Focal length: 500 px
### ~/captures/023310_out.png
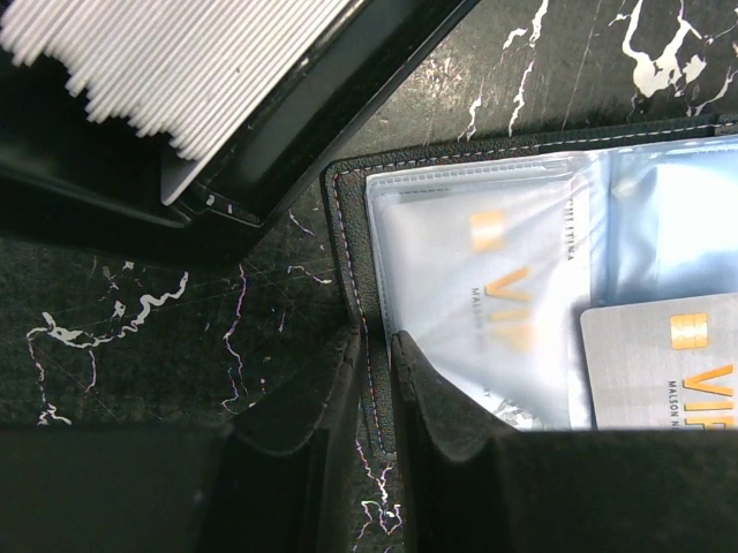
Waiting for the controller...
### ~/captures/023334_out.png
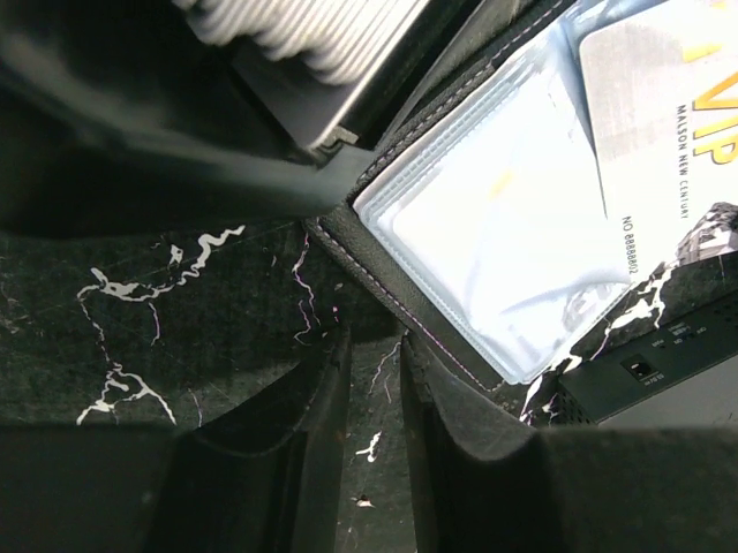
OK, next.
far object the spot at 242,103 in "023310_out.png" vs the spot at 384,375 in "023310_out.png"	spot at 384,375 in "023310_out.png"
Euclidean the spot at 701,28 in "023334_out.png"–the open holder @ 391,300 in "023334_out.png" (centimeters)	10
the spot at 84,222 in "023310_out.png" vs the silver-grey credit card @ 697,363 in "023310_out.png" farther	silver-grey credit card @ 697,363 in "023310_out.png"
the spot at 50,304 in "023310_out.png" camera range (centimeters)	13
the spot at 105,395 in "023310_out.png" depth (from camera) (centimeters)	14
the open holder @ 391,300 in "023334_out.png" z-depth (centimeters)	14
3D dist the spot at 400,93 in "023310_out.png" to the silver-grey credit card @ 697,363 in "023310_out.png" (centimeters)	11
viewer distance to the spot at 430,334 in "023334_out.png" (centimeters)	15
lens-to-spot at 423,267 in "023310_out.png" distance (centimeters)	14
